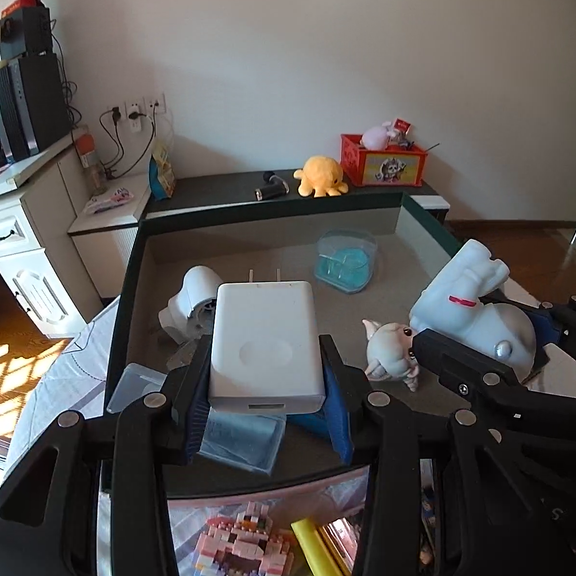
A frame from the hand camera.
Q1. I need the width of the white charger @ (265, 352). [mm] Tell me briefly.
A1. 39 mm

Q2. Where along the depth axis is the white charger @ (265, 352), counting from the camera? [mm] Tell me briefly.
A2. Looks like 102 mm.

